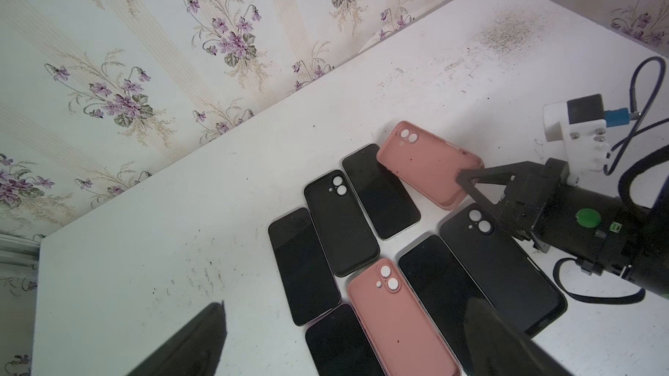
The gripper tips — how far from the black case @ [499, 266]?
Something like 12.1 in.
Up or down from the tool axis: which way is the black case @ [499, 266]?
Move the gripper down.
